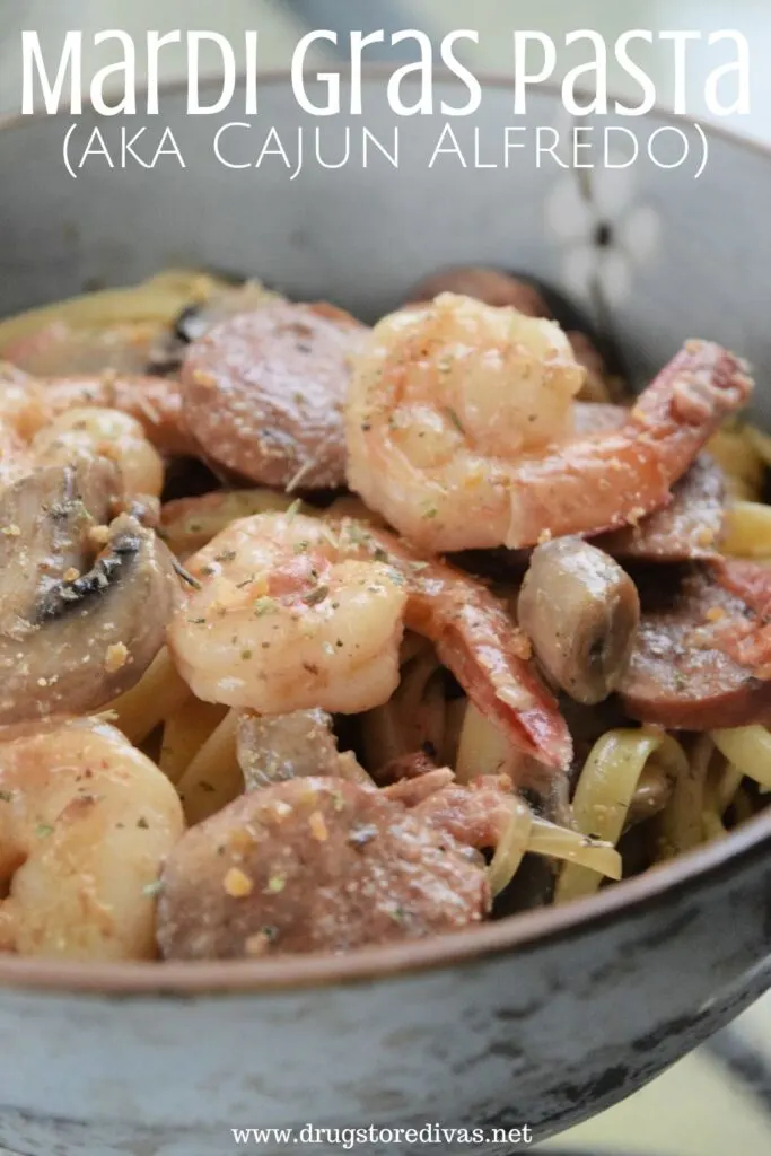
More than 20 mm wide: is that true of the pink shrimp @ (x=517, y=429)?
Yes
Actual length of the sliced mushroom @ (x=579, y=616), please.
22 mm.
Quick check: width of the sliced mushroom @ (x=579, y=616)?
It's about 16 mm across.
